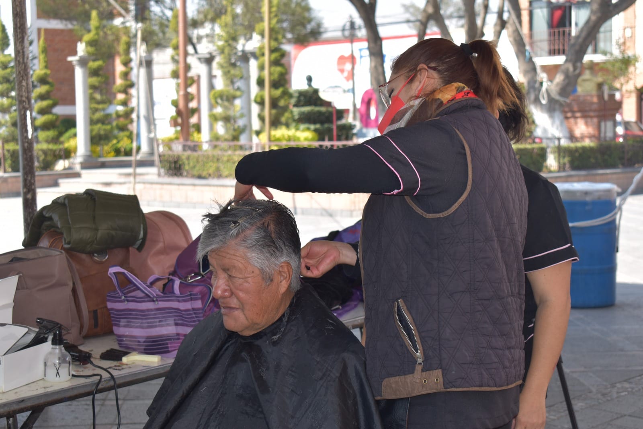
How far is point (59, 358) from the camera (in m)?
2.20
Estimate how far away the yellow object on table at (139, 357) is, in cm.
243.6
